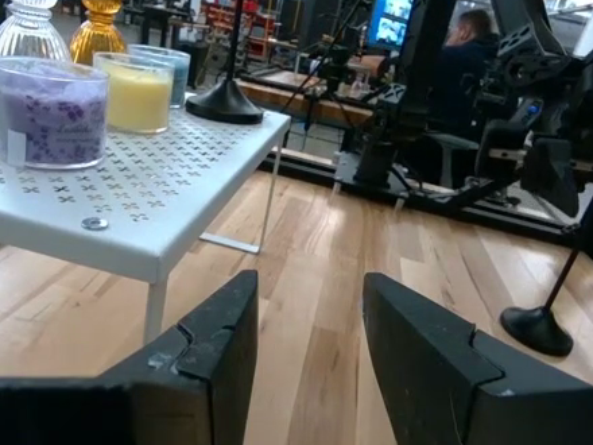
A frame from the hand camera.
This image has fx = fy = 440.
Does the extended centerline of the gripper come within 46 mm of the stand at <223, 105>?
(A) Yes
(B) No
(B)
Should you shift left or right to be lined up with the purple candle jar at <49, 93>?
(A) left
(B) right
(A)
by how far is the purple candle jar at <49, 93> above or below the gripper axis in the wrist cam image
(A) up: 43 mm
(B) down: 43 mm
(A)
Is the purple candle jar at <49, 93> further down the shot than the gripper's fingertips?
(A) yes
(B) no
(B)
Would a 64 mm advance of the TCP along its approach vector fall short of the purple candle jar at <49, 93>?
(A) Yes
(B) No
(A)
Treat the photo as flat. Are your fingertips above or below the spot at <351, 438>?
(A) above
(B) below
(A)
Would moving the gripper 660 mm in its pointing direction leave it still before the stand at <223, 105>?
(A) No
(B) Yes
(A)
